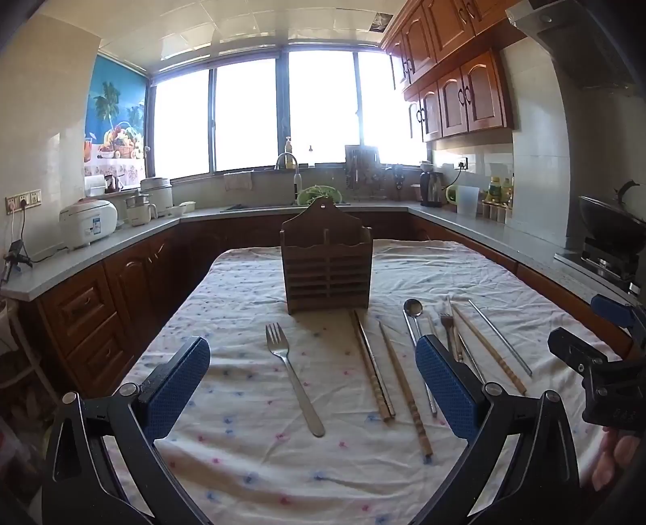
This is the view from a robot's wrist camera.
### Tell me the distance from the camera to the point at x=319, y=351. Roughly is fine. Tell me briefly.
Somewhere near 0.3 m.

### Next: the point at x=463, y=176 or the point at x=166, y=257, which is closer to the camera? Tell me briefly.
The point at x=166, y=257 is nearer.

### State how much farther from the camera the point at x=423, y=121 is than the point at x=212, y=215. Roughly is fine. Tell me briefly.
Roughly 0.2 m.

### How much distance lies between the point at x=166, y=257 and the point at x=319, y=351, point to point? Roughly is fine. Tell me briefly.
It's about 1.2 m.

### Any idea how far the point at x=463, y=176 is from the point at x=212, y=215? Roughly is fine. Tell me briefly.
Around 1.8 m.

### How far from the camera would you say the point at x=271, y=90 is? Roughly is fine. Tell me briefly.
1.8 m or so.

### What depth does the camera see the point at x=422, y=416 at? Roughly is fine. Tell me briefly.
Looks like 0.2 m.

